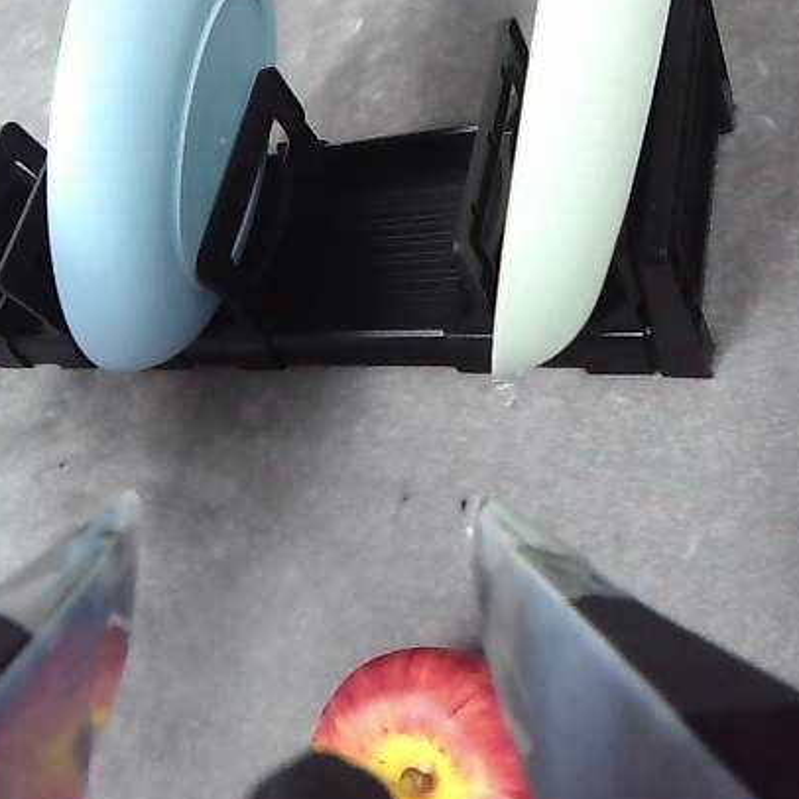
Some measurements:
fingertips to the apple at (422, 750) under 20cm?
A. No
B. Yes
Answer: B
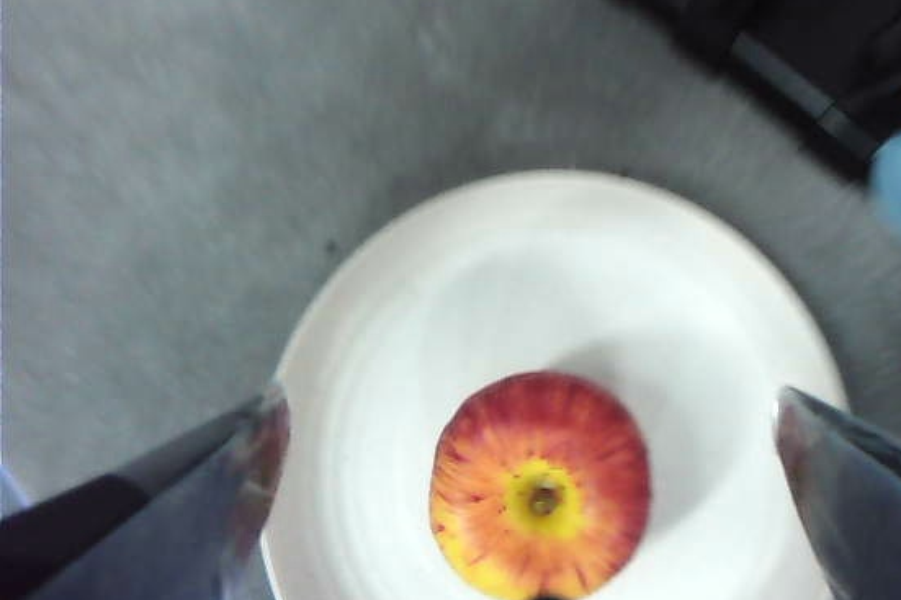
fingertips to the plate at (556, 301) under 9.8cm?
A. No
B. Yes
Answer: A
